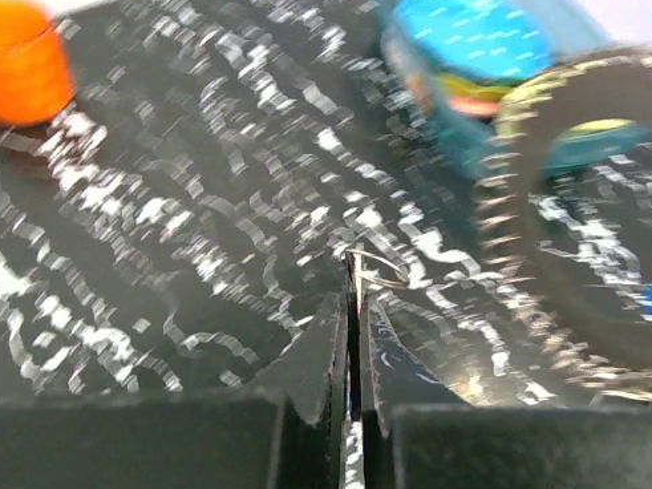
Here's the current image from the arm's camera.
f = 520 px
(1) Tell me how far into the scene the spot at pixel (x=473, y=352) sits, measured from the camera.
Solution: 42.6 centimeters
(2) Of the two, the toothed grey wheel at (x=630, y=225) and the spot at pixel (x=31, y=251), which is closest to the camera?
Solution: the spot at pixel (x=31, y=251)
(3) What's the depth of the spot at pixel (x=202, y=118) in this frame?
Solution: 55.1 centimeters
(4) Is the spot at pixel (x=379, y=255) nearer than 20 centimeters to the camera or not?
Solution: no
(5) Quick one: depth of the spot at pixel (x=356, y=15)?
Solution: 69.1 centimeters
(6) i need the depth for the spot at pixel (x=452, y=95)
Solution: 58.5 centimeters
